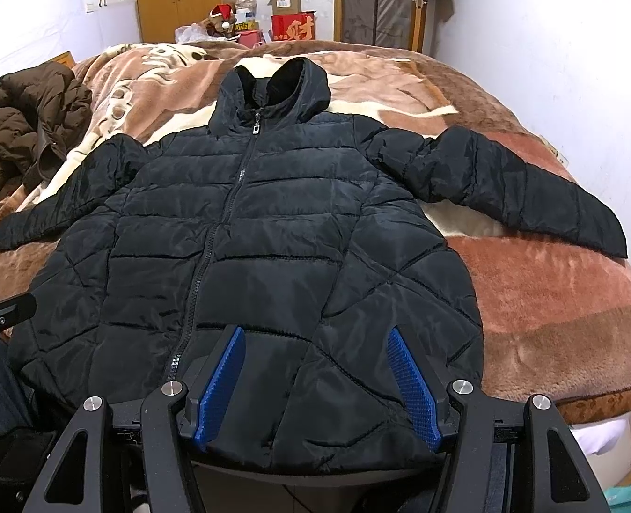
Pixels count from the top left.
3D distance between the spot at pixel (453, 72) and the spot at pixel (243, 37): 201.1 cm
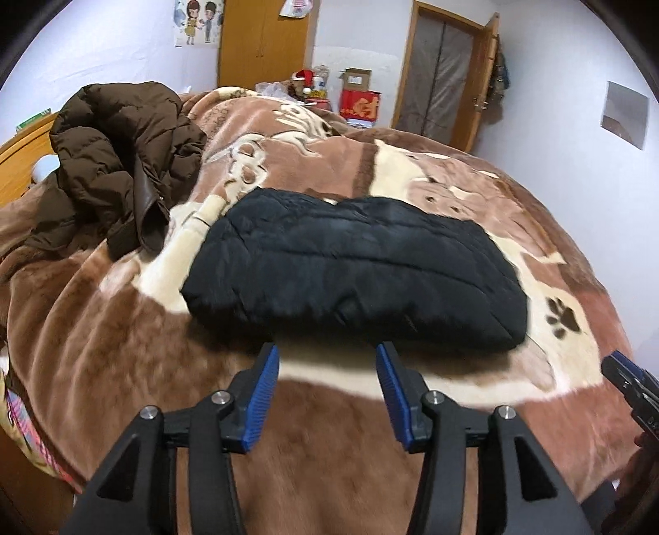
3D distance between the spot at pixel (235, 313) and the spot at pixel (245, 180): 38.9 cm
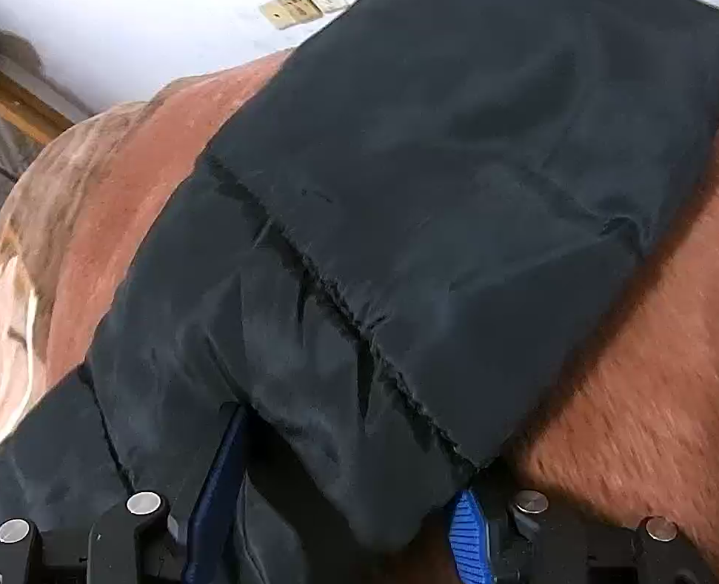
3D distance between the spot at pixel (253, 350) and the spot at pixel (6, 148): 309.5 cm
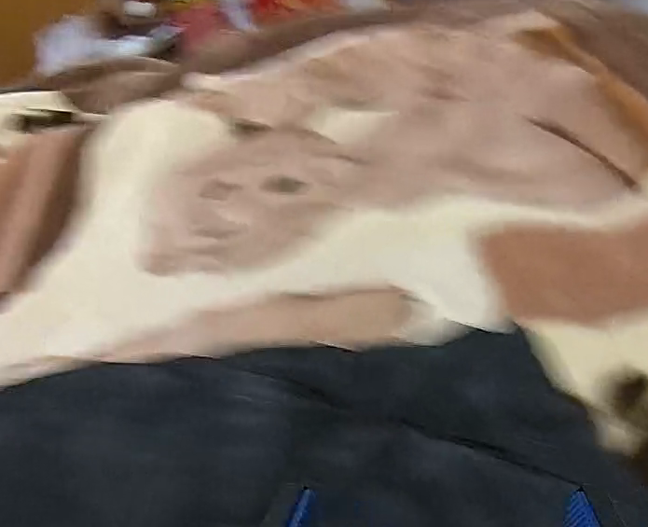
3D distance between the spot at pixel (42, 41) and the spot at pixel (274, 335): 204.9 cm
